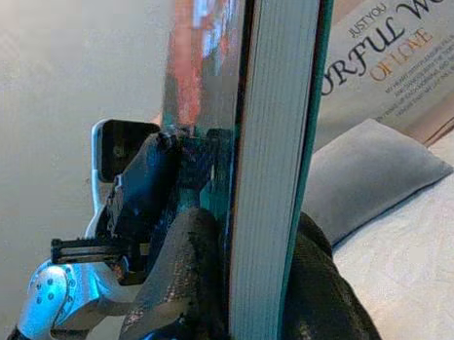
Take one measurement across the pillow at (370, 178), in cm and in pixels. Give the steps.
Real size: about 17.6 cm
Edge pixels: (343, 133), (388, 207)
Apparent size = sqrt((388 - 343)^2 + (207 - 133)^2) = 87 px
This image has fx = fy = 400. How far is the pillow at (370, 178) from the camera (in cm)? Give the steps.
Distance = focal length * real size / apparent size = 400 * 17.6 / 87 = 80.9 cm
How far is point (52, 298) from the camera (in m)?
0.290
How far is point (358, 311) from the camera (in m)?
0.062
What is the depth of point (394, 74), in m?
0.917
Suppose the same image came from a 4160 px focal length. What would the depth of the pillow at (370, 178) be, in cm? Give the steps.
Distance = focal length * real size / apparent size = 4160 * 17.6 / 87 = 841.6 cm
